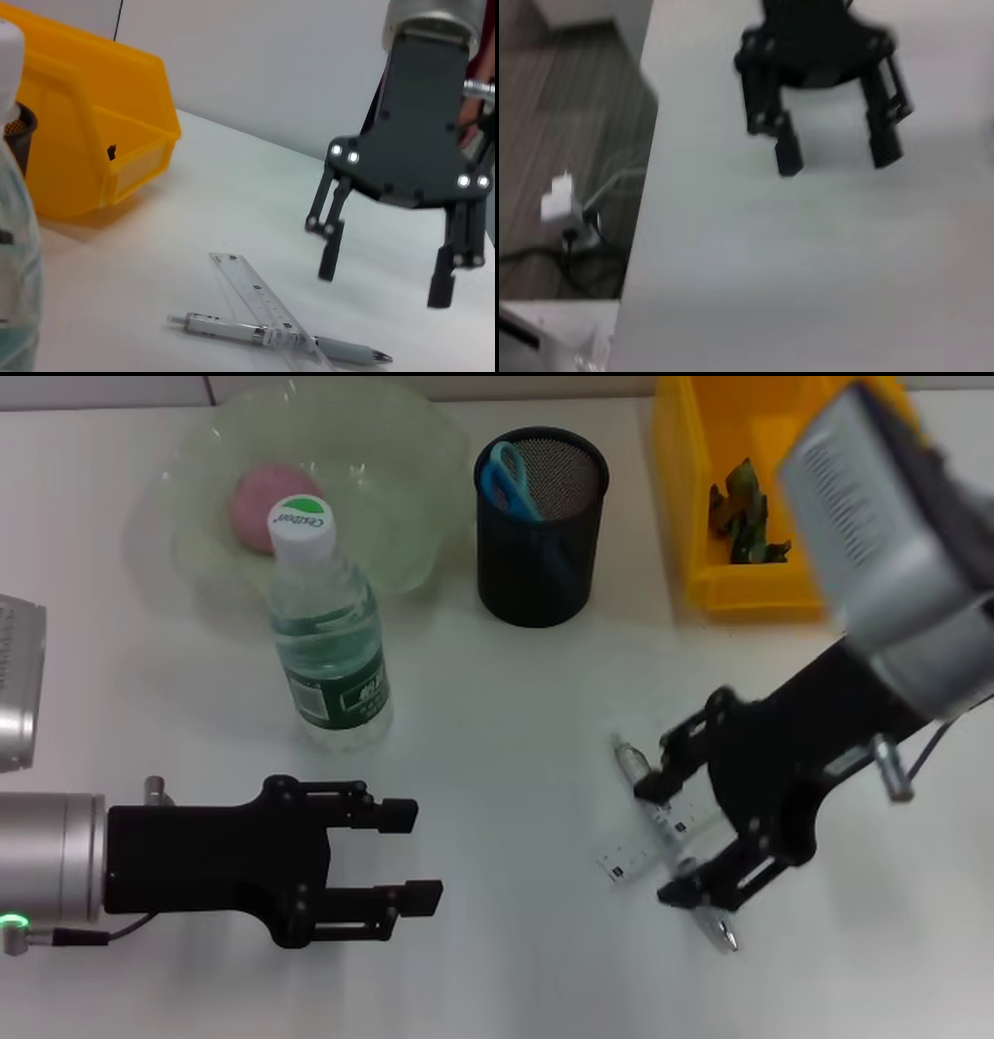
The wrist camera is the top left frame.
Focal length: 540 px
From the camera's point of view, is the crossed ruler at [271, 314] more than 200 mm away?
yes
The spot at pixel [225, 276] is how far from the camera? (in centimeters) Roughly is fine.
about 41 cm
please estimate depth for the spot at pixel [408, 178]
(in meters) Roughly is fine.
about 0.28 m
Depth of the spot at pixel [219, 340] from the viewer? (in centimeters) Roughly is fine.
about 33 cm
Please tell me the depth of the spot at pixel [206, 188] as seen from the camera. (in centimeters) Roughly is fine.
about 56 cm
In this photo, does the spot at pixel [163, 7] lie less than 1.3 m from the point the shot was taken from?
yes
